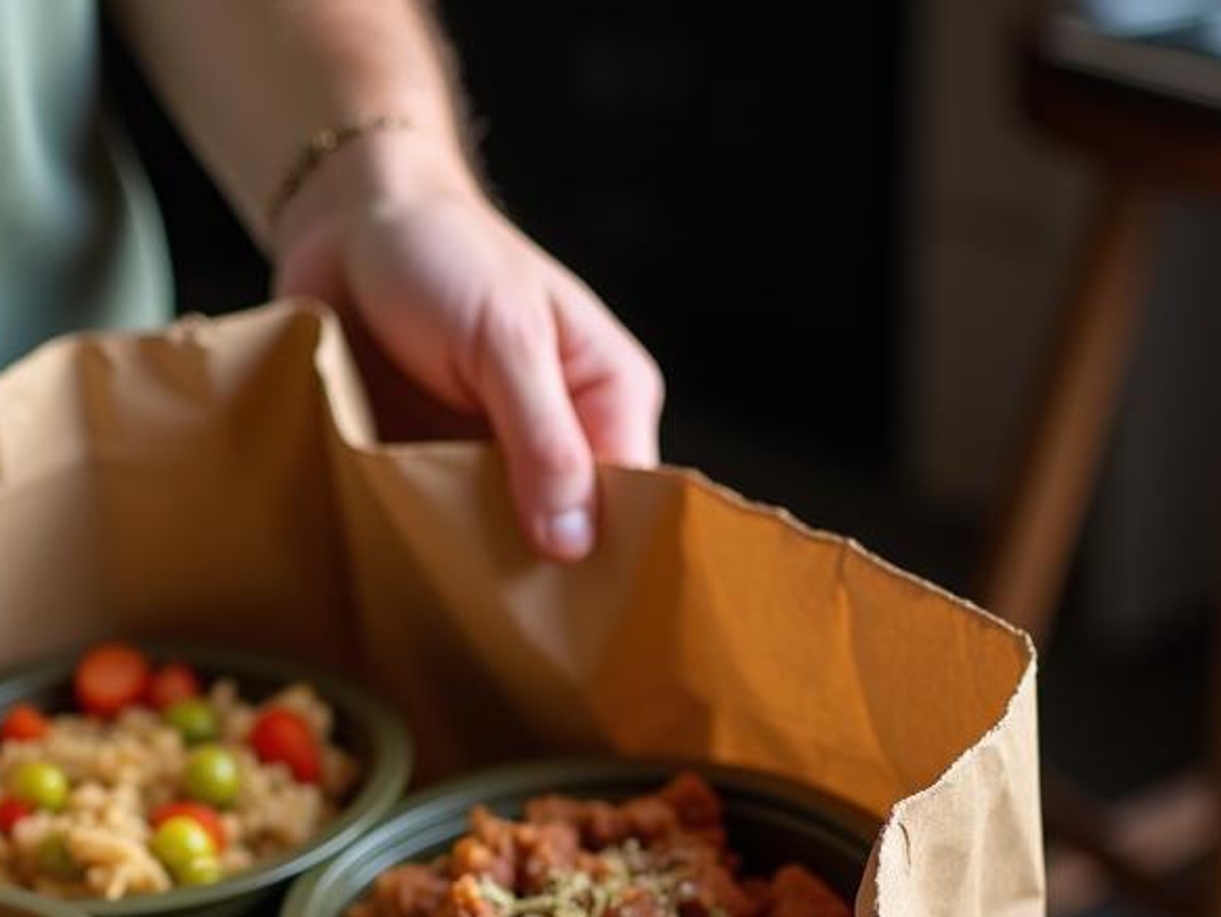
How far is the thin bracelet from where the picture was taken (m)? Number only.
1.3
